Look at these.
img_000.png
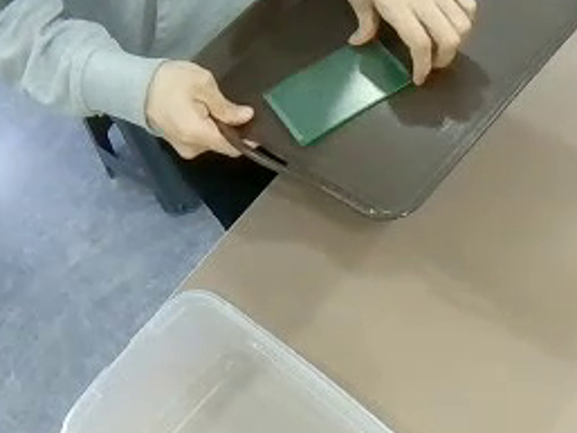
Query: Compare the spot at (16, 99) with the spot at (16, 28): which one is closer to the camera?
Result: the spot at (16, 28)
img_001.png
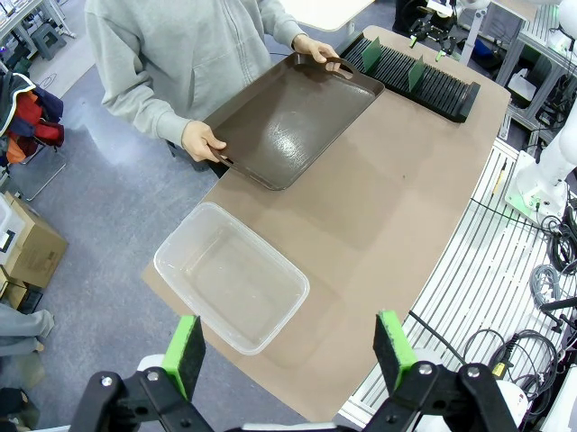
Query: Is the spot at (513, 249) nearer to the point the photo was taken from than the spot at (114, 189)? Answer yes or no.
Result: yes
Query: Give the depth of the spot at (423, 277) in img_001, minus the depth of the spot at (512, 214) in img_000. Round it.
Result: -11 cm
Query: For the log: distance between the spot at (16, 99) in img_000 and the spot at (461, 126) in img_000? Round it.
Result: about 193 cm
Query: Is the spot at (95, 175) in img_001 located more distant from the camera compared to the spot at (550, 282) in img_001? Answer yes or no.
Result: yes
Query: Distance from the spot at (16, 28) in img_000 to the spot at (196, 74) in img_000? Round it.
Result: about 20 cm
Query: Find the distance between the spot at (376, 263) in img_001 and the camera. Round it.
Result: about 75 cm
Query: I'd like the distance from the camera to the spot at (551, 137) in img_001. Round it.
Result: about 162 cm
